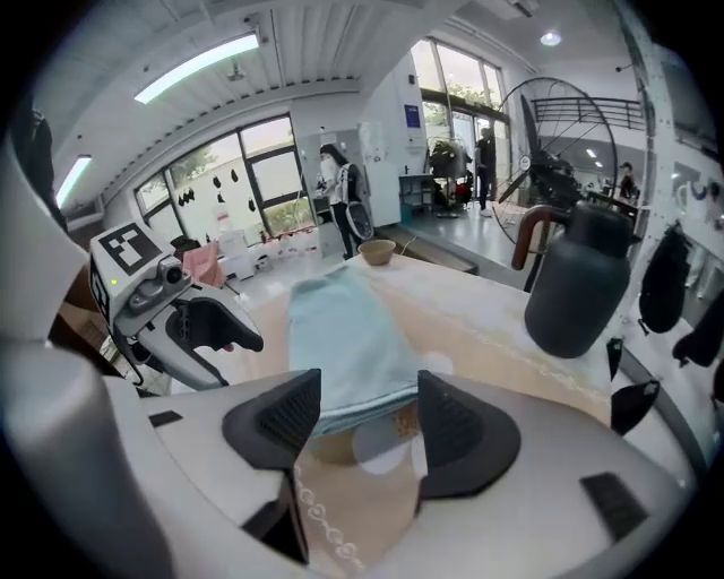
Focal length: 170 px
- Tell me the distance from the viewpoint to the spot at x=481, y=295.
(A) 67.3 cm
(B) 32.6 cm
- (B)
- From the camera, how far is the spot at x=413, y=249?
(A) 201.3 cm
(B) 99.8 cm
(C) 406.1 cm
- (A)
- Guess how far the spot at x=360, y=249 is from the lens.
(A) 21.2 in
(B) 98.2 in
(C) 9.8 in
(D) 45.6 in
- (A)
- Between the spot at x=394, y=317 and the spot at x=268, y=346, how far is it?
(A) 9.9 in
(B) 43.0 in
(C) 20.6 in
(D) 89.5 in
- (A)
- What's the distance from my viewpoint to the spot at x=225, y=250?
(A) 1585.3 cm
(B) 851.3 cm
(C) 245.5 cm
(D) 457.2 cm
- (C)
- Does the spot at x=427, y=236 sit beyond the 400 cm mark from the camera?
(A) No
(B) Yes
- (A)
